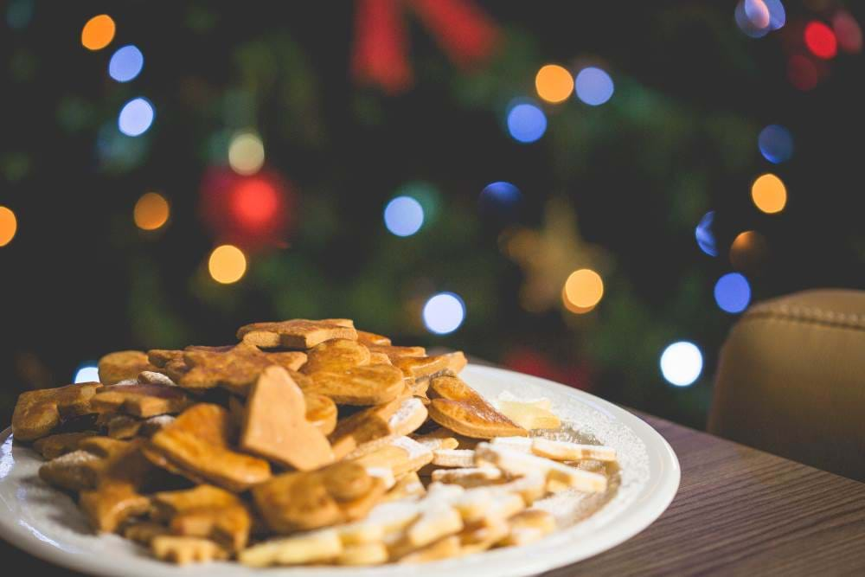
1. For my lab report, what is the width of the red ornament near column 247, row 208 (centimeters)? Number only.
7.3
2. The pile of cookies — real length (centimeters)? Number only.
25.2
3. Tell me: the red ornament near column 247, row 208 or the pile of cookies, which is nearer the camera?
pile of cookies
